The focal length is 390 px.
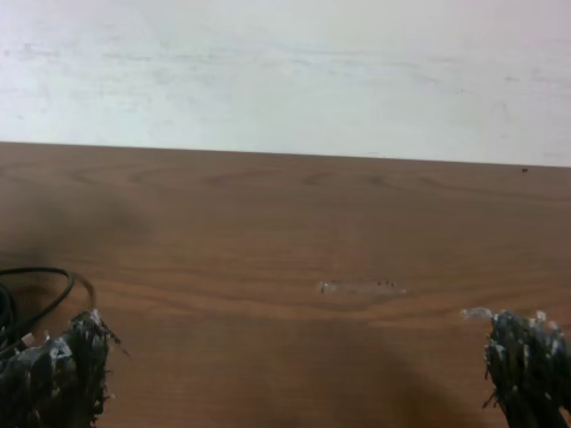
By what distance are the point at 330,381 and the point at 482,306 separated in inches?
6.37

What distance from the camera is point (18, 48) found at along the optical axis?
558mm

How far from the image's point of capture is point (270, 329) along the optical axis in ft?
1.025

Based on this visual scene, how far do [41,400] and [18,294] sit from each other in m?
0.328

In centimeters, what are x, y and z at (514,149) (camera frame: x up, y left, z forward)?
(10.0, -35.5, 59.1)

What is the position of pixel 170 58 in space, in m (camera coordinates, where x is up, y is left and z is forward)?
(0.223, 0.165, 0.553)

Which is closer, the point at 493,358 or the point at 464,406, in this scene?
the point at 493,358

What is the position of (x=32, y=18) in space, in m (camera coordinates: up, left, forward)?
(0.275, 0.354, 0.537)

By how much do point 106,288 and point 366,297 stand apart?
23.5 centimetres

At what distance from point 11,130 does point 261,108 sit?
41.2 centimetres

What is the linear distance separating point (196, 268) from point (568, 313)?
339 mm

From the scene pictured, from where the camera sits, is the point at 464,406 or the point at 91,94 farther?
the point at 91,94

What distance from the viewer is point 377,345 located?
302 millimetres

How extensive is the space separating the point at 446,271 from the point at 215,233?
0.243 m

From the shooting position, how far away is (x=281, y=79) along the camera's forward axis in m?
0.558

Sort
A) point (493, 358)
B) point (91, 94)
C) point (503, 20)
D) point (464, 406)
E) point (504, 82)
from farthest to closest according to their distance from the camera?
point (91, 94) → point (504, 82) → point (503, 20) → point (464, 406) → point (493, 358)

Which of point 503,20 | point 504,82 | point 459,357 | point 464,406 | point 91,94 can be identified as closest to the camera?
point 464,406

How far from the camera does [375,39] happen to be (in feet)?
1.718

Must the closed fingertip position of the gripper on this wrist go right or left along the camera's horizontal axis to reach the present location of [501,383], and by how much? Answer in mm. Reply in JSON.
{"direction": "right", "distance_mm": 50}

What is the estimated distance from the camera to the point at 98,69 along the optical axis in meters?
0.566

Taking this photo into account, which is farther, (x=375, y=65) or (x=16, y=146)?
(x=16, y=146)

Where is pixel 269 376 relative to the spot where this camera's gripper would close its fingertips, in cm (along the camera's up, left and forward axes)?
(-8.2, 1.2, 18.1)

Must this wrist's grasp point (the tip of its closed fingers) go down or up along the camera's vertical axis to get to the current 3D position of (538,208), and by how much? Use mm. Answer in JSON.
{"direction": "up", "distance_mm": 41}

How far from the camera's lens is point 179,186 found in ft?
1.695

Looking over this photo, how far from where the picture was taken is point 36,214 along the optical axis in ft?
1.478

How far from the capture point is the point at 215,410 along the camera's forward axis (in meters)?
0.254

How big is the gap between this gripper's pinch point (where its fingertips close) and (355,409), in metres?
0.193
